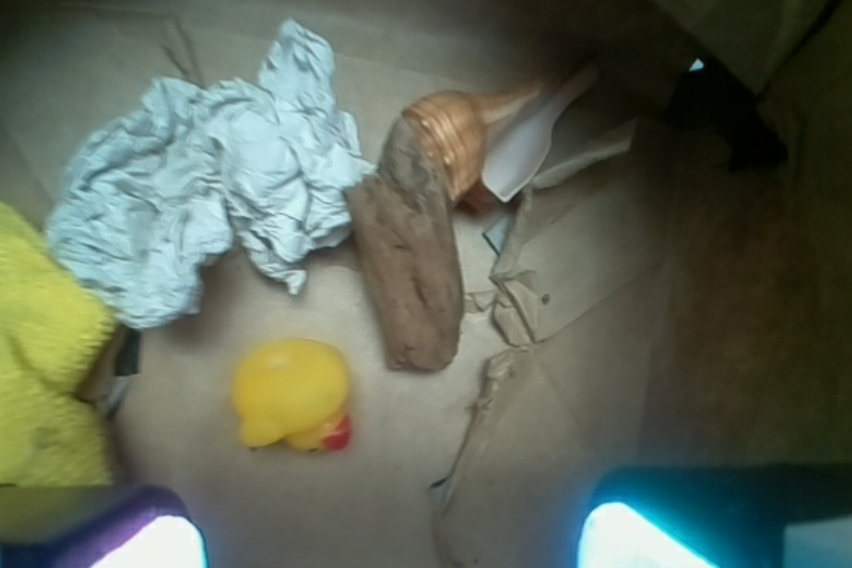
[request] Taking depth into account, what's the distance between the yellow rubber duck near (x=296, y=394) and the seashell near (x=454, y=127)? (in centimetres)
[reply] 7.5
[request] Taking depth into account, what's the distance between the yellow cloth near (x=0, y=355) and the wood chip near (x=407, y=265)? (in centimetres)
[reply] 9.1
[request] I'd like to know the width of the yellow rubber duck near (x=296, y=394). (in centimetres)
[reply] 3.1
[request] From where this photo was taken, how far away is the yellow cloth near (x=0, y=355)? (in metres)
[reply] 0.100
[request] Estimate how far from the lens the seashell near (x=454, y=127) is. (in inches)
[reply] 4.5
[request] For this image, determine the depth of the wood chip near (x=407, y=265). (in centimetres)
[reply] 11.2
